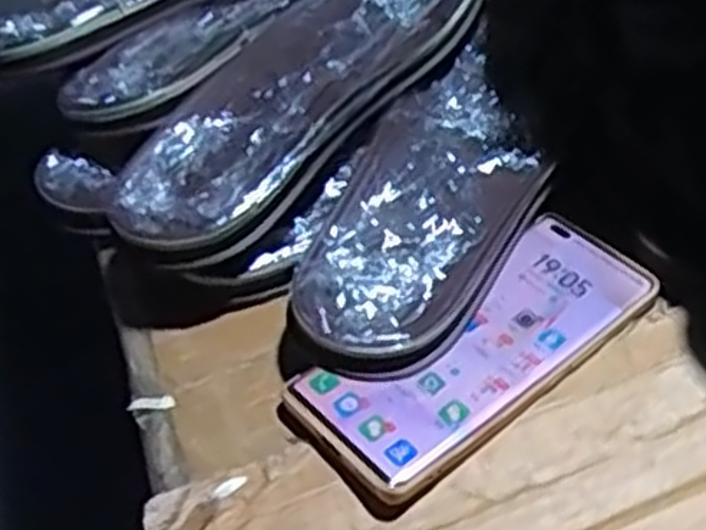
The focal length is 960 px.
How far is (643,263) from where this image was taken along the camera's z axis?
1.469 feet

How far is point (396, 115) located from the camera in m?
0.498

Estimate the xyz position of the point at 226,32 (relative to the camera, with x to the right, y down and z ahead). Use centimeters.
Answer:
(-6.7, -12.9, 55.1)

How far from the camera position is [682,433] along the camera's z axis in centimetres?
39.7

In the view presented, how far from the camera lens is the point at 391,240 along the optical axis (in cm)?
44.1

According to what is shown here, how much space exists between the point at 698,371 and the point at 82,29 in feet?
1.337

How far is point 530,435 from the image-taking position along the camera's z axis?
0.399 m

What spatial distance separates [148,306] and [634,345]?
22.5cm

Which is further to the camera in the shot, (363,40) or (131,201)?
(363,40)

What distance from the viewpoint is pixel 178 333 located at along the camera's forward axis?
46.6cm

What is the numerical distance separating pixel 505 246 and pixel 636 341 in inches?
3.02

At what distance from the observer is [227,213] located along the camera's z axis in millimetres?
446

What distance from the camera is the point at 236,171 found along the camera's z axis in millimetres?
464

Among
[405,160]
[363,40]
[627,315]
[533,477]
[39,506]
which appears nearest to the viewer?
[533,477]

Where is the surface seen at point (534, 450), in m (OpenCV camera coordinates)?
(0.075, 0.077, 0.395)

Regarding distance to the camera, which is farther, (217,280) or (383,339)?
(217,280)

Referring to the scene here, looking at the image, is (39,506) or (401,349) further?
(39,506)

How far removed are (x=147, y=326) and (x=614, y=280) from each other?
0.217 metres

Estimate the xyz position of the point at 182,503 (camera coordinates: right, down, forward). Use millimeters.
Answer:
(-62, 90, 392)

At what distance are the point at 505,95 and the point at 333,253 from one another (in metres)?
0.157

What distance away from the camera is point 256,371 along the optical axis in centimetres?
44.5

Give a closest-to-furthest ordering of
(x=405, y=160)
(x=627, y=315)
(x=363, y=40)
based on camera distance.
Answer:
(x=627, y=315), (x=405, y=160), (x=363, y=40)

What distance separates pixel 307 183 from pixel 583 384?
165 millimetres
